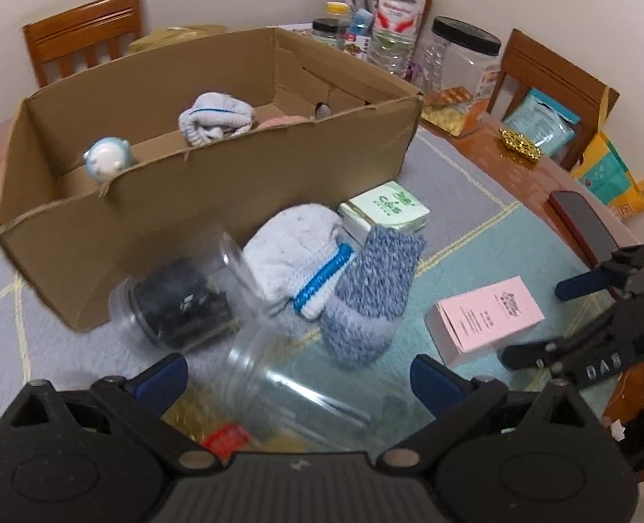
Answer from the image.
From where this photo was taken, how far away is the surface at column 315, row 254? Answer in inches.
8.6 inches.
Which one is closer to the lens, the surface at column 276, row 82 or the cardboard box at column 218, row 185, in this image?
The cardboard box at column 218, row 185.
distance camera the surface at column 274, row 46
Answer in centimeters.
34.6 centimeters.
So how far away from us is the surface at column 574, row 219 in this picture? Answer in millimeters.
327 millimeters.
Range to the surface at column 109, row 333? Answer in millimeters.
196 millimeters.
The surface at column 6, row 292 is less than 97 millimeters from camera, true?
No.
